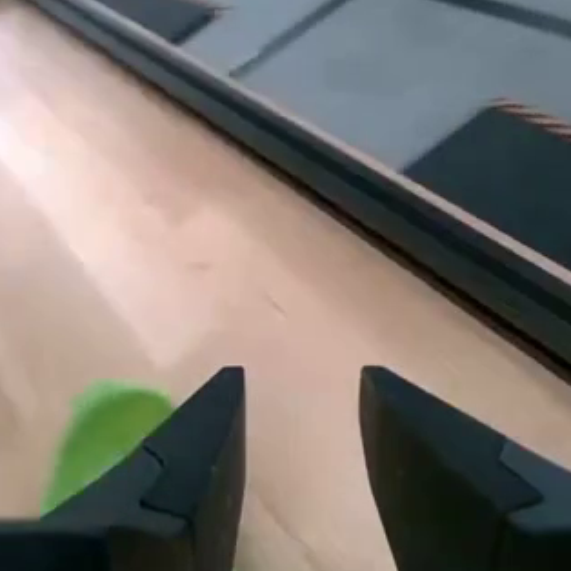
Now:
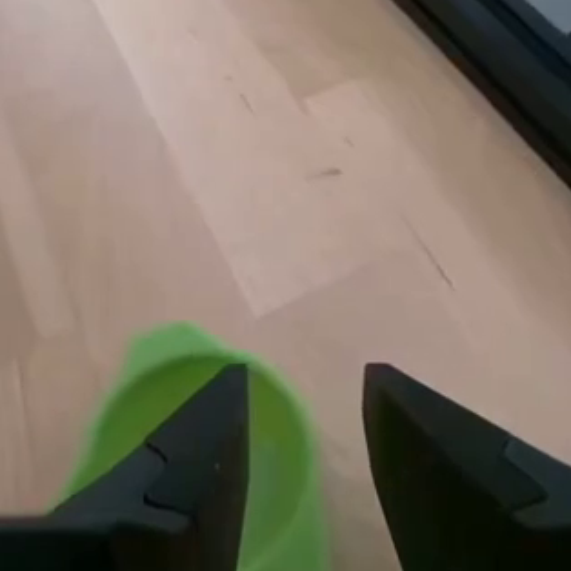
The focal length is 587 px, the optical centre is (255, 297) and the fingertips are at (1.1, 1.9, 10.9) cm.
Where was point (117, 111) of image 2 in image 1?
[56, 268]
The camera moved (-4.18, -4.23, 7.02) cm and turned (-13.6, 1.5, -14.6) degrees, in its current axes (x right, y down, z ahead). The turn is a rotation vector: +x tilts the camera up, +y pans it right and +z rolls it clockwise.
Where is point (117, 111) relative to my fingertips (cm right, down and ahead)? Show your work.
Match in image 1: (56, 268)
Lens distortion: small
With the camera's turn undone = (56, 268) rotated by (13.6, -1.5, 14.6) degrees = (61, 69)
Parallax in x = 61 - 117 = -56 px
Pixels from centre = 61 - 255 = -194 px
Depth = (focal length × move right - pixels from centre × move ahead) / parallax = (587 × (-4.18) - (-194) × 7.02) / (-56) = (-2453.66 - (-1361.88)) / (-56) = -1091.78 / (-56) = 19.5 cm
Right of the camera = (x - centre x) × depth / focal length = (117 - 255) × 19.5 / 587 = -4.6 cm
Down from the camera = (y - centre y) × depth / focal length = (111 - 297) × 19.5 / 587 = -6.2 cm
Offset = (right, down, depth) - fingertips = (-4.6, -6.2, 19.5) - (1.1, 1.9, 10.9) = (-5.7, -8.1, 8.6) cm
Would closing now pinch that exact spot? no
